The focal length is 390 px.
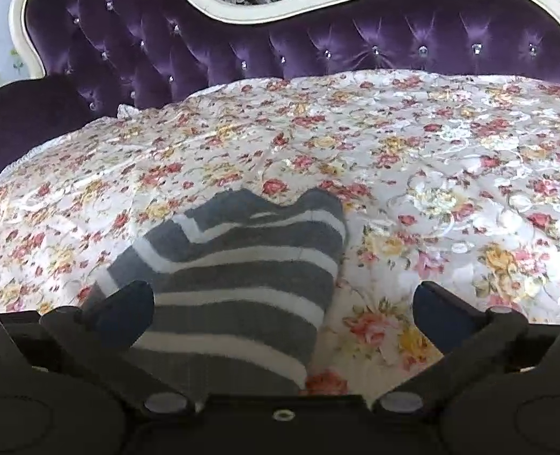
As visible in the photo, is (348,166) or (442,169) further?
(348,166)

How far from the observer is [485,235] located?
0.897 ft

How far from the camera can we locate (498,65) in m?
0.55

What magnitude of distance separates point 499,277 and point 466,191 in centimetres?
9.9

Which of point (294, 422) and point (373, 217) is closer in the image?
point (294, 422)

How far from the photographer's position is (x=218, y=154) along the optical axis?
0.48 m

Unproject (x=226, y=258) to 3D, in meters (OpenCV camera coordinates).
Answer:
(-0.034, 0.020, 0.256)

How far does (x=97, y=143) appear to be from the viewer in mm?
670

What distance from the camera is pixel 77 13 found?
30.03 inches

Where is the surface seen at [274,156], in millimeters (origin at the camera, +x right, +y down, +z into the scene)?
(-6, -78, 434)

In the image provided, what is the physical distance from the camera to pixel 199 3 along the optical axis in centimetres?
77.0

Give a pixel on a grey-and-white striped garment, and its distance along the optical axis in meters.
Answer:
(238, 265), 0.246 meters

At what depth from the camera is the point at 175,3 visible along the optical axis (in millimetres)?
771

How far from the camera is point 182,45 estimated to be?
800 mm

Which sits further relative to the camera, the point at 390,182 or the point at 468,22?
the point at 468,22

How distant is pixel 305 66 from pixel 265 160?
373 millimetres

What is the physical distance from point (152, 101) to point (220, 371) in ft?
2.68

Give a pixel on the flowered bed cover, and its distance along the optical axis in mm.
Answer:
[523, 174], 316 mm

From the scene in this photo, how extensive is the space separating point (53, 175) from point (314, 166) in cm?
45.8
